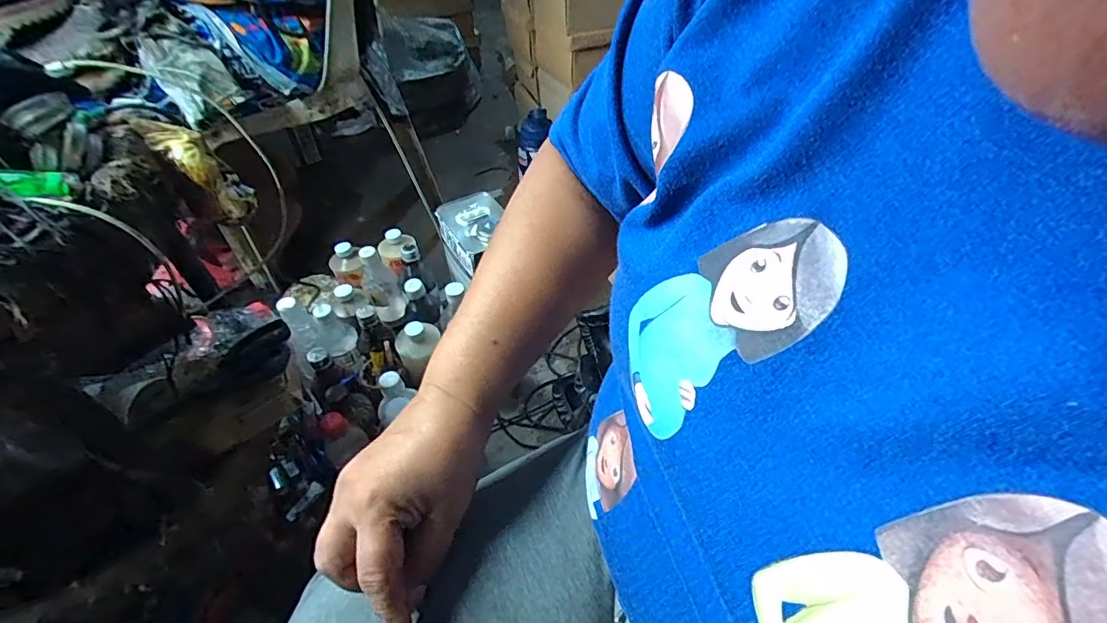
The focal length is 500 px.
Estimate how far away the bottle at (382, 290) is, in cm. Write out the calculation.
Edges: (362, 247), (400, 325)
True size ≈ 16.4 cm
Size in the image = sqrt((400 - 362)^2 + (325 - 247)^2) = 87 px
Distance = focal length * true size / size in the image = 500 * 16.4 / 87 = 94.3 cm
